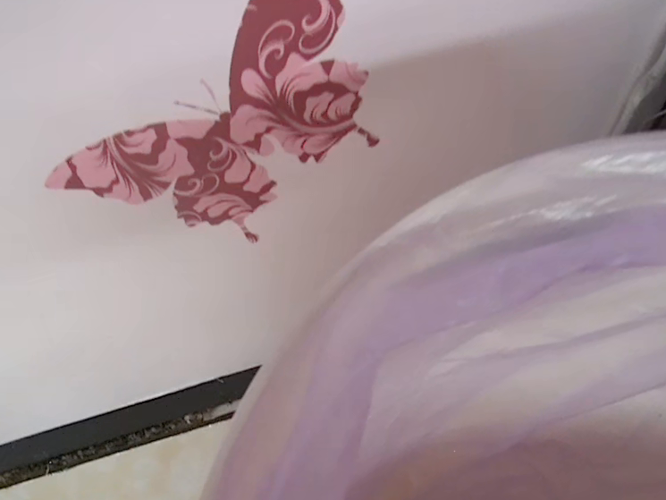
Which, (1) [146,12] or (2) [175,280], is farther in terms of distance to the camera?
(2) [175,280]

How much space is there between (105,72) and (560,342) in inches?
8.30

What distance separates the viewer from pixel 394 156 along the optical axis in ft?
1.279

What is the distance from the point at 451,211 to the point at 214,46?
16.0 centimetres

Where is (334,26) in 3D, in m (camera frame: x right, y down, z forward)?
(-0.003, -0.097, 0.300)

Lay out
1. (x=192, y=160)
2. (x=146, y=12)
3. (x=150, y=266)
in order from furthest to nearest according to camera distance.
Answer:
(x=150, y=266)
(x=192, y=160)
(x=146, y=12)

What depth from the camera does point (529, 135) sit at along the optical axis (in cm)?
42.4

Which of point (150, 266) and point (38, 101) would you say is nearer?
point (38, 101)

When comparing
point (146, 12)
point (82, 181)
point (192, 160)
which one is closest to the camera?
point (146, 12)

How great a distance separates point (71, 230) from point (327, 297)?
22.6cm

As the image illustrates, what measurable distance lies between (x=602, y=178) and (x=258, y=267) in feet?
0.883

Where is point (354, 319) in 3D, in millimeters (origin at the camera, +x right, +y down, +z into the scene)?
(4, 17, 153)

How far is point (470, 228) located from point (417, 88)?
20.4cm

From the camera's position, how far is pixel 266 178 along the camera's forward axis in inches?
14.14

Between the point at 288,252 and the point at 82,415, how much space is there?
0.678ft

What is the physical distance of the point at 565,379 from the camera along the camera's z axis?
10.11 inches

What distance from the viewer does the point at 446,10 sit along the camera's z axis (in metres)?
0.322

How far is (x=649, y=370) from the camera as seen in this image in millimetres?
249

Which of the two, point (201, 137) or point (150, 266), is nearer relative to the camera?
point (201, 137)

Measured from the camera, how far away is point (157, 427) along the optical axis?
0.439 metres

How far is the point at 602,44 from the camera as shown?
0.390 m

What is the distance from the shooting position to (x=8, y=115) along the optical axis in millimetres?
255

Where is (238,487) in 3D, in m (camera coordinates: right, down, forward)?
(-0.021, 0.047, 0.123)
